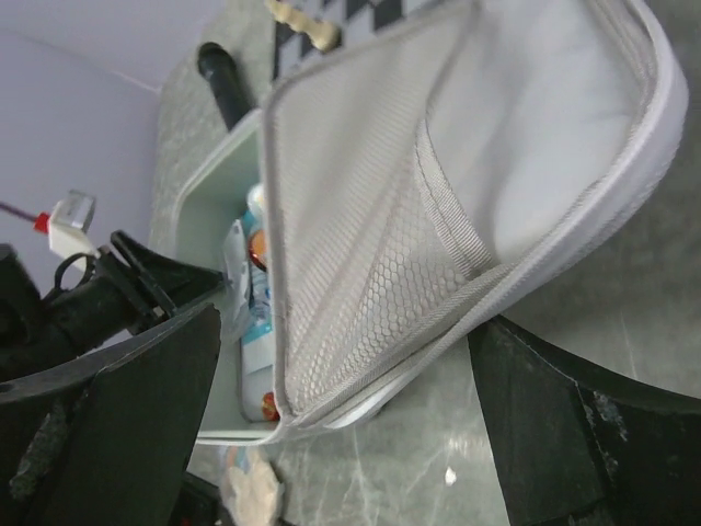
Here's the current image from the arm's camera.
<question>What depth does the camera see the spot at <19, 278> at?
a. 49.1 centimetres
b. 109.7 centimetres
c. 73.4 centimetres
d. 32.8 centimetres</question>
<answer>d. 32.8 centimetres</answer>
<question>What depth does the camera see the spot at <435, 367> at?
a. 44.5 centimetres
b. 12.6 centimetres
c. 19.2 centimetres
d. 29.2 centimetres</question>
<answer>d. 29.2 centimetres</answer>
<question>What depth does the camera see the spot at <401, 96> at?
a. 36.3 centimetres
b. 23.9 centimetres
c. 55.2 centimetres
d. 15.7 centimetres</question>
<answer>b. 23.9 centimetres</answer>
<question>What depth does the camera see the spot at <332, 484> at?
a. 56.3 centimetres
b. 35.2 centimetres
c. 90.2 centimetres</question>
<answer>b. 35.2 centimetres</answer>
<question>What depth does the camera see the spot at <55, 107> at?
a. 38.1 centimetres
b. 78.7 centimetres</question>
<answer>b. 78.7 centimetres</answer>
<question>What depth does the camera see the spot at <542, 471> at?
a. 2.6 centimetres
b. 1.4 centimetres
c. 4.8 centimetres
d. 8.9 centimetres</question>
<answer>d. 8.9 centimetres</answer>
